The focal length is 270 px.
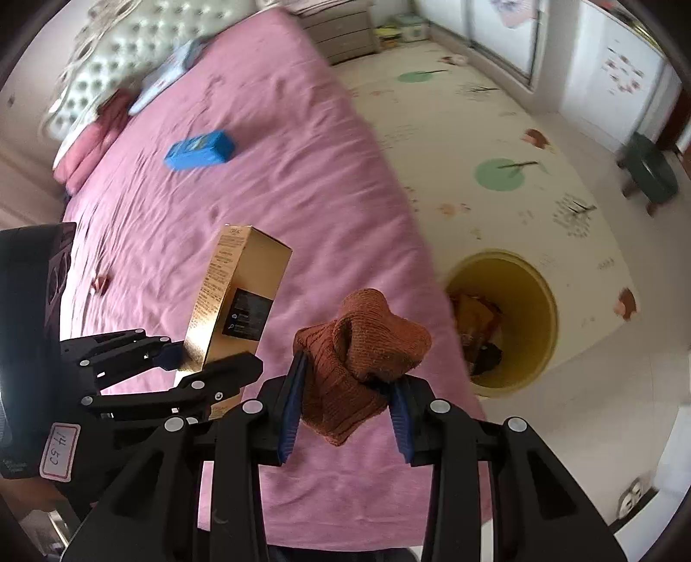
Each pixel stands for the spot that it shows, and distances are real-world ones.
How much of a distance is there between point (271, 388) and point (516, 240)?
889 mm

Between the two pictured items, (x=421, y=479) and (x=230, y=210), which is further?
(x=230, y=210)

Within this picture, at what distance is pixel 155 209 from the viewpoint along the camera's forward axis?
44.9 centimetres

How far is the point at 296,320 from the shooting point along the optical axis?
284 mm

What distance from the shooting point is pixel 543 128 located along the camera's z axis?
0.773 m

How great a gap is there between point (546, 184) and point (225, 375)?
44.01 inches

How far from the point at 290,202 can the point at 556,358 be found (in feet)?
2.776

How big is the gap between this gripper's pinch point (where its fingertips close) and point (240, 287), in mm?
71

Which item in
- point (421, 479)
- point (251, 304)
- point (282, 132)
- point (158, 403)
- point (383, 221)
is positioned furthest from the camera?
point (282, 132)

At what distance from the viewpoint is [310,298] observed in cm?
28.8

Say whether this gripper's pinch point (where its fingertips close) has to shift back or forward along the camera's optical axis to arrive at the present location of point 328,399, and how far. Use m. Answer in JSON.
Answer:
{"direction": "back", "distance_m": 0.026}

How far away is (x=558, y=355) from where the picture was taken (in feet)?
1.987

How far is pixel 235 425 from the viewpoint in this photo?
0.067 meters

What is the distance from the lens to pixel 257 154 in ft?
1.260

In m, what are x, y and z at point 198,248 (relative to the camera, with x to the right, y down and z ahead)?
(-0.225, -0.065, 0.363)

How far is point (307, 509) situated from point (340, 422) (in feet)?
0.674

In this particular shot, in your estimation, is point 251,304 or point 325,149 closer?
point 251,304

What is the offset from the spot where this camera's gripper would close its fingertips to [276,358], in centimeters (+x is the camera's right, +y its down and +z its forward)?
(-7.4, 3.7, 14.6)

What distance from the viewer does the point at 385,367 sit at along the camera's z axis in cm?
9.5

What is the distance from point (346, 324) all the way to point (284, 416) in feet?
0.148

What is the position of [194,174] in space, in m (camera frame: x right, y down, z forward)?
(-0.292, -0.228, 0.426)

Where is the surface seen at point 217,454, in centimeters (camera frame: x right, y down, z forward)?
(-3.3, 4.3, 5.5)

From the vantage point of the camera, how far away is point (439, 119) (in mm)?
912

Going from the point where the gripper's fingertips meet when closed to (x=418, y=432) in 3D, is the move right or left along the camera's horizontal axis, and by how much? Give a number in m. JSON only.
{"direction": "right", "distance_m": 0.021}

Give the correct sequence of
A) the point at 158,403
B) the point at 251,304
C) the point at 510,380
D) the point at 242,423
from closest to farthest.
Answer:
the point at 242,423, the point at 158,403, the point at 251,304, the point at 510,380

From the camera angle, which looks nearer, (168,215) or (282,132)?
(282,132)
